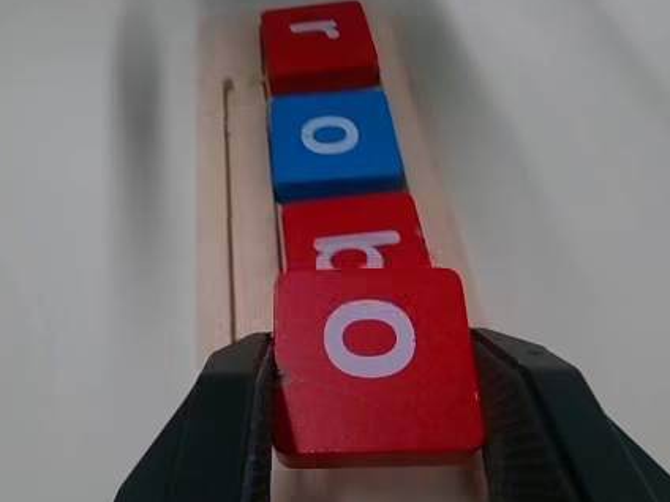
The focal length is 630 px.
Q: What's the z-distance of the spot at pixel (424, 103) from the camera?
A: about 18.6 centimeters
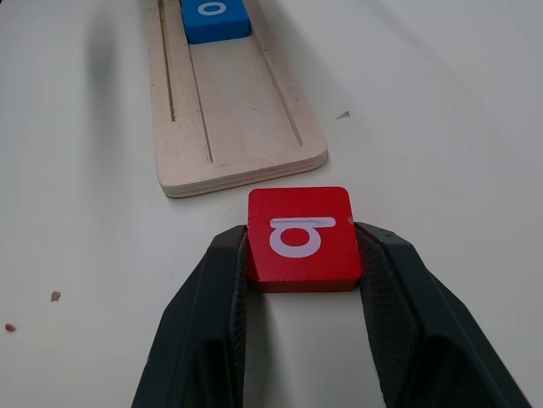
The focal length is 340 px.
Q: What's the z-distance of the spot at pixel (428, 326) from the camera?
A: about 5.8 centimeters
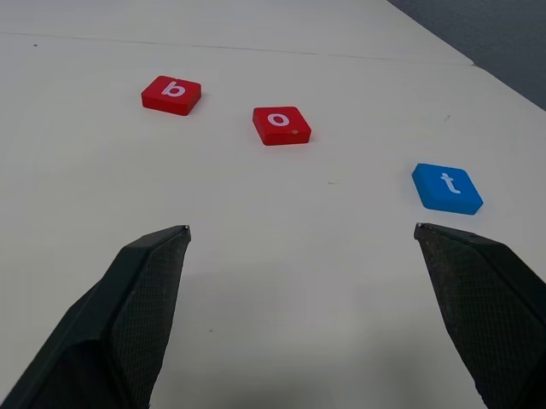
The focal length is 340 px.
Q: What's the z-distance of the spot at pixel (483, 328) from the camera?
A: about 7.2 centimeters
